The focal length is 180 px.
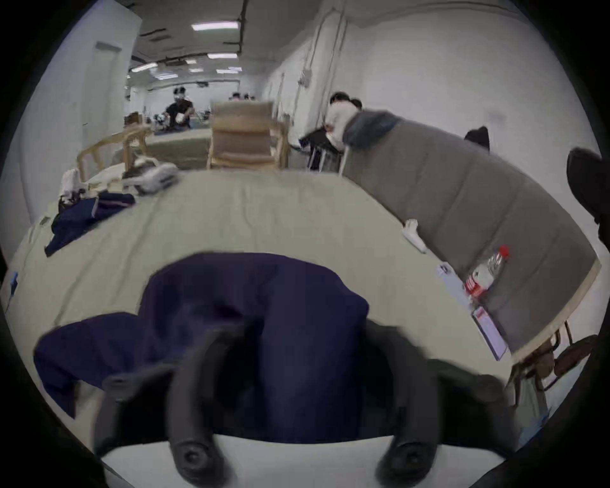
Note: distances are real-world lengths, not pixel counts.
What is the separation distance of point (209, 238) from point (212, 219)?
0.249 ft

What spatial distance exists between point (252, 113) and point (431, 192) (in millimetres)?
995

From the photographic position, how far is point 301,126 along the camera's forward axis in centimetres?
321.6

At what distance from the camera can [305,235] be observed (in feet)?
1.33

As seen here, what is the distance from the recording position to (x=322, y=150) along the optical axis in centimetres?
192.7

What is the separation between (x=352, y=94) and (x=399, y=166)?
309.3 centimetres

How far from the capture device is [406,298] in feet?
1.01

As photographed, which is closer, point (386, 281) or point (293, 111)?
point (386, 281)

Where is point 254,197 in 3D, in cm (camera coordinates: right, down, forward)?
(-14.9, -13.9, 50.9)

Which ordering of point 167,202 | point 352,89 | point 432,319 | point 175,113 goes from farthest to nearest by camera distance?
point 352,89
point 175,113
point 167,202
point 432,319

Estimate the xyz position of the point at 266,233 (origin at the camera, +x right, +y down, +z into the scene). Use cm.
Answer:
(-8.3, -2.4, 38.5)

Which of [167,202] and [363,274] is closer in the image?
[363,274]

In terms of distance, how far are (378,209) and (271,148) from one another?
910 millimetres

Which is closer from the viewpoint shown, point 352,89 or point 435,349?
point 435,349

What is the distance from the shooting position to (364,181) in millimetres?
789

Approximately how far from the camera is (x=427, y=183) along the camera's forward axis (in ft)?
1.60

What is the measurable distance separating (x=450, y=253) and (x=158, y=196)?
940 millimetres

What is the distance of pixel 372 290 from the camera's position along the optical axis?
0.31m

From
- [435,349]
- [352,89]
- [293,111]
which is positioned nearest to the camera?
[435,349]

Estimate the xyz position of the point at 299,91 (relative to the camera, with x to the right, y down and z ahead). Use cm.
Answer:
(-13.8, -346.0, 312.2)

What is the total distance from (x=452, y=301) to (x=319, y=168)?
7.103 feet

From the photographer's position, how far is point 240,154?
1.08 meters

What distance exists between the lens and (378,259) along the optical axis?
382 millimetres
